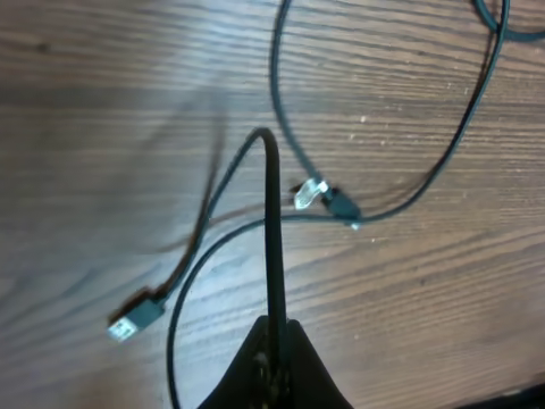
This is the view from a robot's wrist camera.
Is the width of the small plug at [143, 310] above 3 centimeters?
Answer: No
